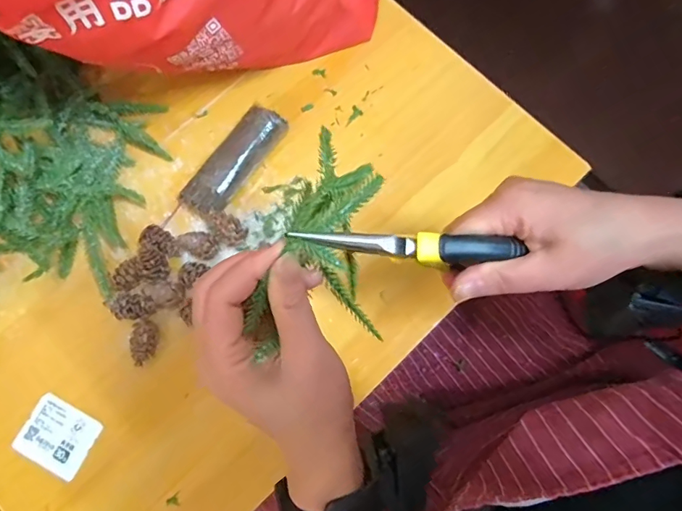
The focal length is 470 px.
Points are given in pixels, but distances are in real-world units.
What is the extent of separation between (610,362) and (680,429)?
194mm

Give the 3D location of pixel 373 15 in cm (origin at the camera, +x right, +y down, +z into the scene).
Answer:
(3.3, -23.7, 46.1)

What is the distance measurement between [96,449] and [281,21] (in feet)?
1.26

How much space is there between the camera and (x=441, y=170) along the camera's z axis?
437 millimetres

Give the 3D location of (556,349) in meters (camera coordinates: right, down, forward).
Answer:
(0.200, 0.087, 0.426)

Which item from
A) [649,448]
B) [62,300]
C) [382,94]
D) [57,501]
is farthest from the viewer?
[382,94]

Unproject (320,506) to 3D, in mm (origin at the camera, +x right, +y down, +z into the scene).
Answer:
(-10, 131, 241)

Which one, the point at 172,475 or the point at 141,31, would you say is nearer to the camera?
the point at 141,31

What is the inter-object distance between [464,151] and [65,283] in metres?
0.38

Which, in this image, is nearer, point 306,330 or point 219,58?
point 306,330

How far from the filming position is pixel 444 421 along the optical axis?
43.8cm

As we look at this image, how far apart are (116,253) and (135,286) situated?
1.62 inches

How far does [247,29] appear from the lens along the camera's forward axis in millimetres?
384

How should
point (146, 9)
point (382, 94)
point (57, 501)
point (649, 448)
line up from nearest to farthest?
point (649, 448), point (146, 9), point (57, 501), point (382, 94)

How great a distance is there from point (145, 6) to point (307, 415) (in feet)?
0.89

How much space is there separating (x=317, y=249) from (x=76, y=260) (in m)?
0.29

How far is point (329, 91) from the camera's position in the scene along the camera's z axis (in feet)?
1.49

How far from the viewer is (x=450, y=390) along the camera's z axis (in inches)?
17.43

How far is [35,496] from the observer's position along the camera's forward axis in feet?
1.22

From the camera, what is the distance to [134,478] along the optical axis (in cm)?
37.3

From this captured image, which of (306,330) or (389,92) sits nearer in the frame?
(306,330)

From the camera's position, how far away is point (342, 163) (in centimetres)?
43.4

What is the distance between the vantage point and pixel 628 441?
0.23 m
